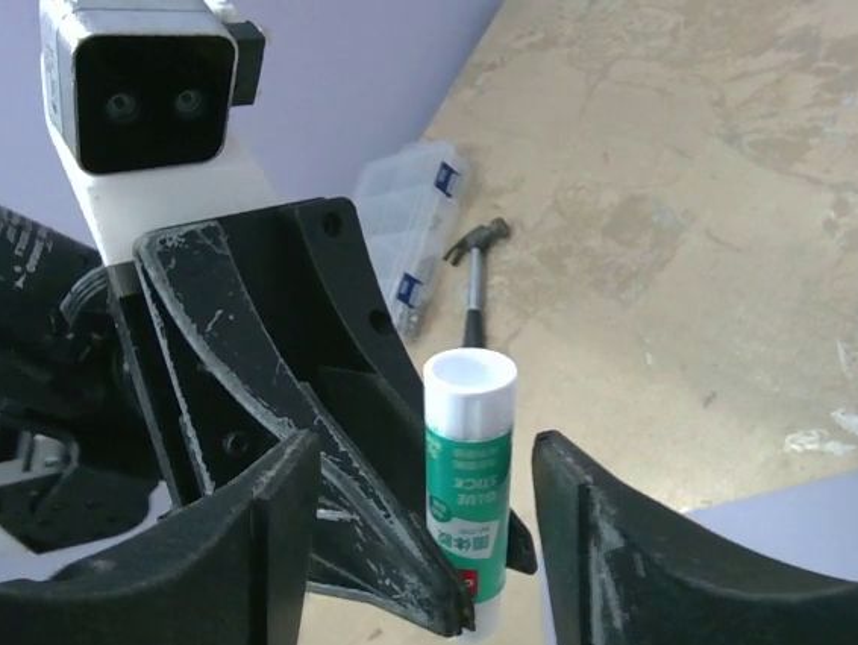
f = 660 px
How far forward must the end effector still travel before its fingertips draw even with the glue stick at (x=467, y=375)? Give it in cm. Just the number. 1.0
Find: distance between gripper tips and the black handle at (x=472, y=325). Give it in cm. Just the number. 41.7
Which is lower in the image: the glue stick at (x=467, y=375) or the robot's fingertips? the robot's fingertips
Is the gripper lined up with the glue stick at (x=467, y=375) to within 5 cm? yes
